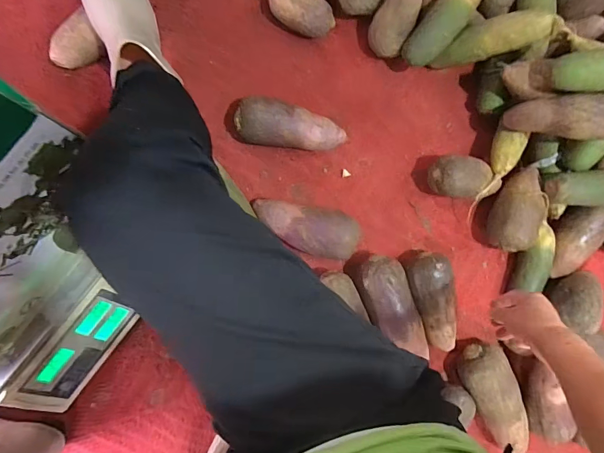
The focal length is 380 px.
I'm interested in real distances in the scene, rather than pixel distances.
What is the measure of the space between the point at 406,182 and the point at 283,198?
23.1cm

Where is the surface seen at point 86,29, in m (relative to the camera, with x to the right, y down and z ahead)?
(-0.336, -0.308, 0.597)

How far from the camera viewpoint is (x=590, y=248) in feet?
2.149

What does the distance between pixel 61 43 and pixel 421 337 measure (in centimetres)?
73.5

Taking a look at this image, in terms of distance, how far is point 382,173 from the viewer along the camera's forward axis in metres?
0.689

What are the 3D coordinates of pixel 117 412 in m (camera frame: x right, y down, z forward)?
(-0.301, 0.304, 0.625)

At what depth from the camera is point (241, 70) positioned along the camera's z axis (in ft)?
2.238

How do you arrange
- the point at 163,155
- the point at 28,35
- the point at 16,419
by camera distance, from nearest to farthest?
the point at 163,155
the point at 16,419
the point at 28,35

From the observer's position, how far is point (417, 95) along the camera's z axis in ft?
2.279

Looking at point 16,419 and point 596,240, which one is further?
point 596,240

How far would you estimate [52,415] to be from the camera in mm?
600

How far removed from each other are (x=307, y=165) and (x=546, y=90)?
40.3 cm

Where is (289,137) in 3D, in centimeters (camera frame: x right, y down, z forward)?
(-2.0, -14.7, 62.5)

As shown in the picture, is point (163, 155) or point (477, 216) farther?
point (477, 216)

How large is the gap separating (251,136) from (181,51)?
0.650 ft

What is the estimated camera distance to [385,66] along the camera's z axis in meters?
0.694

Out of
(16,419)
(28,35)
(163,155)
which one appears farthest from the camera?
(28,35)

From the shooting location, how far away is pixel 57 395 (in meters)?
0.583

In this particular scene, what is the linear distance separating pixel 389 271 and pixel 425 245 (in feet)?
0.433

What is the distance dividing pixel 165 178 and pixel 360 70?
1.762 ft

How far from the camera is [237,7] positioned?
0.676 meters

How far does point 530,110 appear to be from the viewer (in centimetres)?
59.9

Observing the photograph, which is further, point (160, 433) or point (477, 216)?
point (477, 216)
